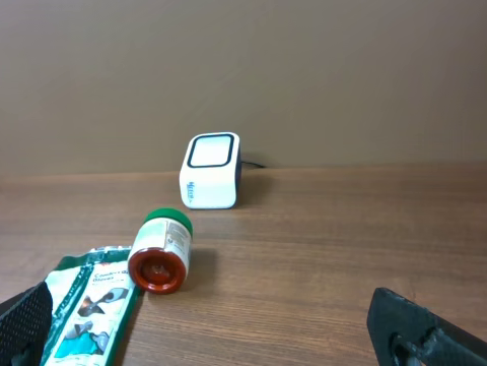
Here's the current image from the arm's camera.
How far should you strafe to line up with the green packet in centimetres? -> left: 12.8cm
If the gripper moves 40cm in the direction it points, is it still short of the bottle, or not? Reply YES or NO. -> NO
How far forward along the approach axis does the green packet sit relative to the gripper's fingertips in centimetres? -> about 20.5cm
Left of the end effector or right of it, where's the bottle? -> left
